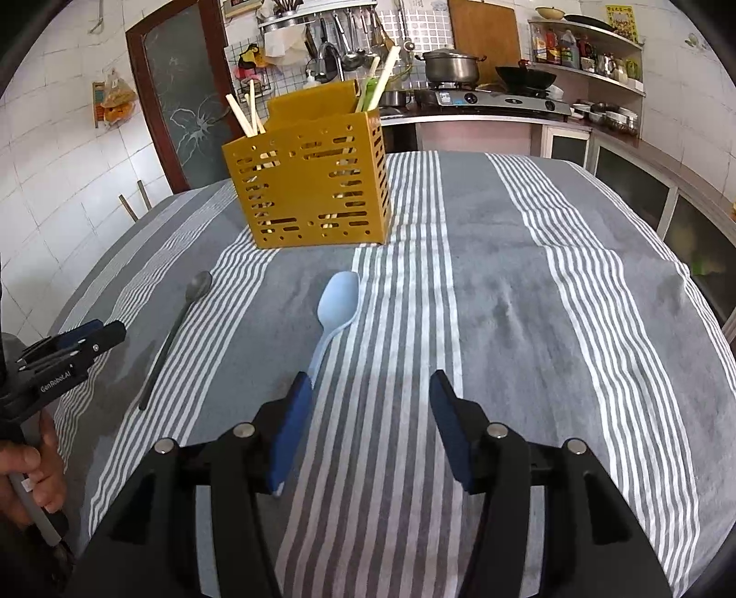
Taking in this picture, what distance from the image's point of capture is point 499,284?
211 mm

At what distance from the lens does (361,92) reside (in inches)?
9.32

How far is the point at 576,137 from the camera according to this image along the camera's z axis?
88.7 cm

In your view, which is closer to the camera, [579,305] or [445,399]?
[445,399]

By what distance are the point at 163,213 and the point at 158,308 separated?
1.337ft

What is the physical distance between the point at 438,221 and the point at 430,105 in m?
1.04

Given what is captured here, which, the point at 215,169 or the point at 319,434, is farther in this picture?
the point at 215,169

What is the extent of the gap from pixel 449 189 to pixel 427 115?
2.488 ft

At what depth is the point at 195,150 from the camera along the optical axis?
4.265 ft

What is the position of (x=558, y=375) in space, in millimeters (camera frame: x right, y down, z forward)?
(120, 46, 146)

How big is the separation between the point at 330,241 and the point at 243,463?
25.0 centimetres

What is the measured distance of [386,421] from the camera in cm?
15.1

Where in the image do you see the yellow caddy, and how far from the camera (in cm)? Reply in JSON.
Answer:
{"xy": [313, 183], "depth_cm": 24.6}

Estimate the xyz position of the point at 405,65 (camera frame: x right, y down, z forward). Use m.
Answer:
(0.191, -1.240, 1.087)

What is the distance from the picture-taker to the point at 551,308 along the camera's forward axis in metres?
0.18

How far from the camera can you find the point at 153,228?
45.4 cm

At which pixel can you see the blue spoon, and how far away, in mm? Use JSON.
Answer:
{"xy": [333, 317], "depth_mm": 210}

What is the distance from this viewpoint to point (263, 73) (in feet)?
3.45

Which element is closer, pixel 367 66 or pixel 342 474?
pixel 342 474
